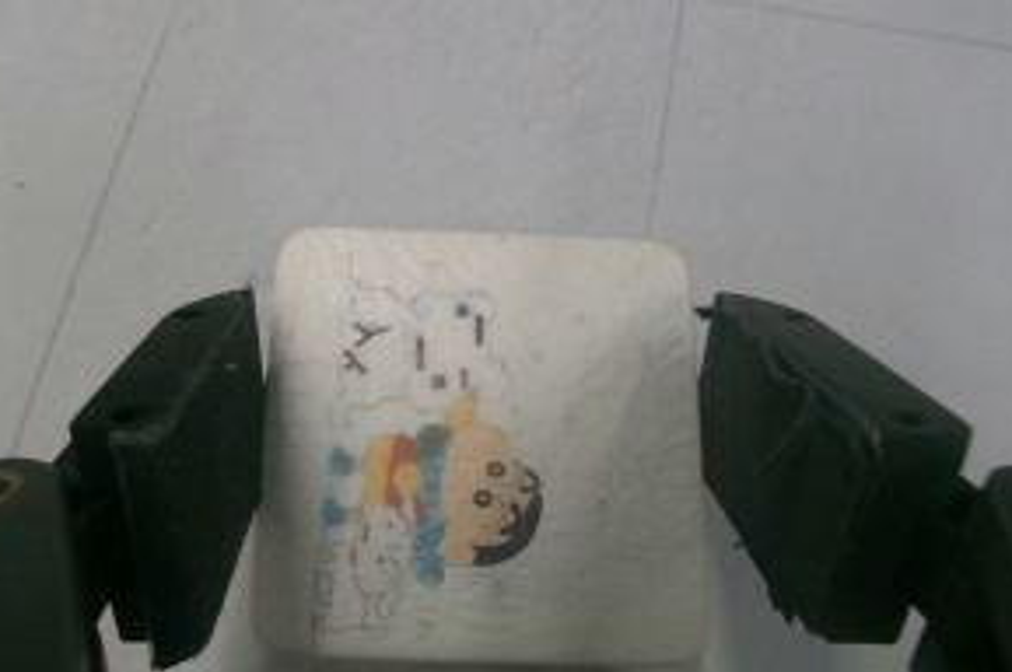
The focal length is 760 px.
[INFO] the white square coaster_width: 5 centimetres
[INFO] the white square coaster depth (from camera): 9 centimetres
